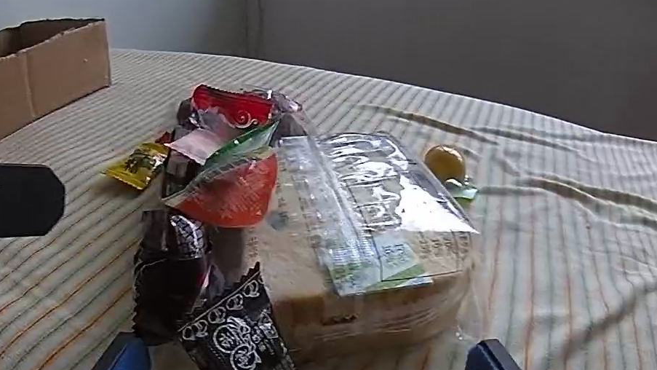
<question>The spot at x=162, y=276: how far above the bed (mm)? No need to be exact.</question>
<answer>42 mm</answer>
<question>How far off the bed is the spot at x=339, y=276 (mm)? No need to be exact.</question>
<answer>30 mm</answer>
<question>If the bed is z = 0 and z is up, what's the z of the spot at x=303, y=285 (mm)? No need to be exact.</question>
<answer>29 mm</answer>
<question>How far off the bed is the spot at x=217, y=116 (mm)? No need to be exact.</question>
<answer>36 mm</answer>
